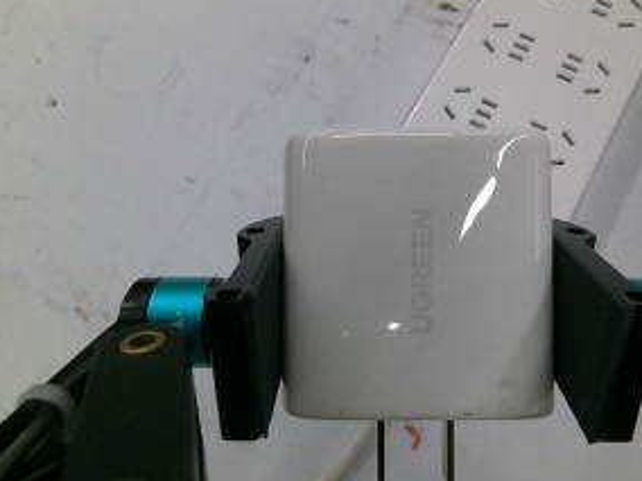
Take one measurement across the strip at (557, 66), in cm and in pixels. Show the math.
Physical size ≈ 8.7 cm
Endpoints: (469, 23), (627, 100)
Apparent size = √((627 - 469)² + (100 - 23)²) = 176 px
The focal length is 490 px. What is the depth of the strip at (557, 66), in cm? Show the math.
Depth = focal length · physical size / apparent size = 490 · 8.7 / 176 = 24.2 cm
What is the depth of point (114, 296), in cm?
24.5
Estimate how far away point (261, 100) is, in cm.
27.5
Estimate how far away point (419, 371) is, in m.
0.09
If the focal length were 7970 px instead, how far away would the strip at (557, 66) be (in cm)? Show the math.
Depth = focal length · physical size / apparent size = 7970 · 8.7 / 176 = 394.0 cm
